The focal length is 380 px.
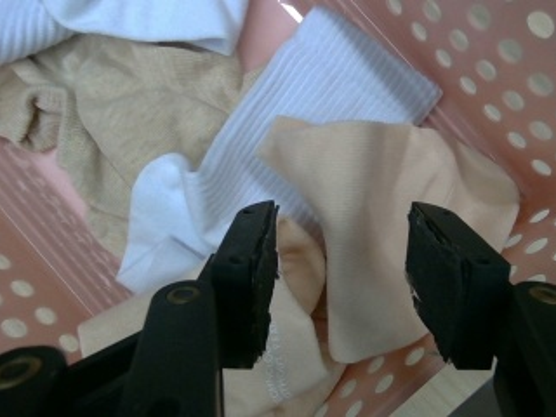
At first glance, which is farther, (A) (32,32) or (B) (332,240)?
(A) (32,32)

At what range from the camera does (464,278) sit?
0.068m

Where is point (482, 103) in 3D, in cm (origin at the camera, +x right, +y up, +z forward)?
(8.3, 4.3, 14.6)

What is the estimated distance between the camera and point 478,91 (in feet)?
0.472

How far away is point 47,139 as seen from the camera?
18.0cm

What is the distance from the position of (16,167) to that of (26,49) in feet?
0.177

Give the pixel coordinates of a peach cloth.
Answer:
(377,186)

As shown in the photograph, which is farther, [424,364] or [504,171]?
[504,171]

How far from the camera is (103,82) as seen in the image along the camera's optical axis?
0.541 ft

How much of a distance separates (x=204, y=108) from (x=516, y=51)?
0.386 ft

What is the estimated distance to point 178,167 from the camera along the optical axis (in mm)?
150

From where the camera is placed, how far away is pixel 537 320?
0.057 metres

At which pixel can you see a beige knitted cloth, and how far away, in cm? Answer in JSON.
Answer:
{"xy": [106, 105], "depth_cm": 16.1}

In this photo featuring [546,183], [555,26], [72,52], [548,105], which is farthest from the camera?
[72,52]

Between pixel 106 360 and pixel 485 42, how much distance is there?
5.56 inches

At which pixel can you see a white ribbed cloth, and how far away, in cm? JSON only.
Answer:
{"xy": [325, 96], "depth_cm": 16.2}

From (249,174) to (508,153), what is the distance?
0.111m

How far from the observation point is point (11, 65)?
172 mm

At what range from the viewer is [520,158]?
15.0cm

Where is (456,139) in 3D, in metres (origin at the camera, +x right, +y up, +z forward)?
(0.080, 0.031, 0.162)
